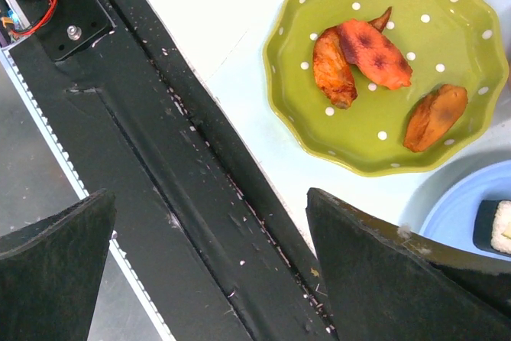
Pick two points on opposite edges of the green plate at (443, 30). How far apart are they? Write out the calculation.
Actual span ≈ 19.2 cm
Edges: (266, 75), (507, 75)
Span in pixels = 507 - 266 = 241 px
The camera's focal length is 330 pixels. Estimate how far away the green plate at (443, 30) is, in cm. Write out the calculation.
Depth = focal length · actual span / span in pixels = 330 · 19.2 / 241 = 26.3 cm
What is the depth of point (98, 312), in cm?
29.8
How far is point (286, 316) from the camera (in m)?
0.281
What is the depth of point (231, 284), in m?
0.289
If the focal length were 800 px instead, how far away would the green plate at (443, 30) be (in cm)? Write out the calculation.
Depth = focal length · actual span / span in pixels = 800 · 19.2 / 241 = 63.7 cm
